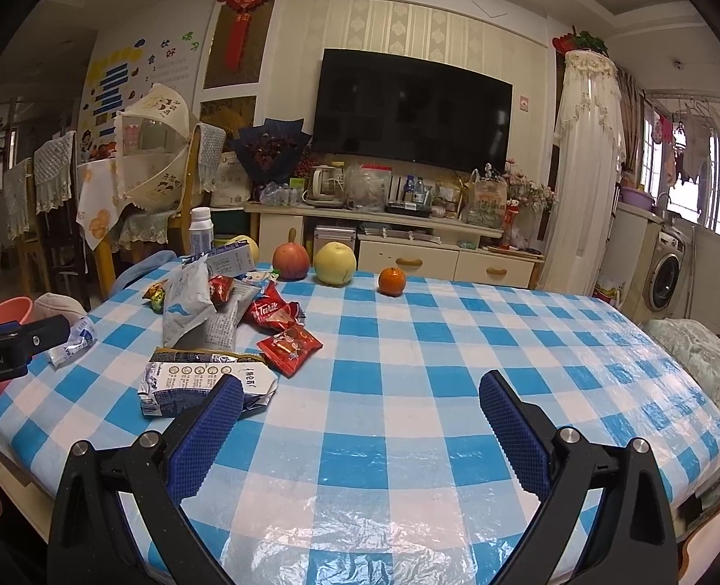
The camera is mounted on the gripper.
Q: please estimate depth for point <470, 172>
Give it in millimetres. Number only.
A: 1634
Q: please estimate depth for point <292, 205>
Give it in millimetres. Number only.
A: 1469
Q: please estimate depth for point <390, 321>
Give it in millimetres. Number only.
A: 447
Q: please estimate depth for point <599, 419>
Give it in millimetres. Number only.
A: 246
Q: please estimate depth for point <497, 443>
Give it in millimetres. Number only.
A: 234
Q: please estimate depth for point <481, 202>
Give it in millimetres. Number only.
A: 1505
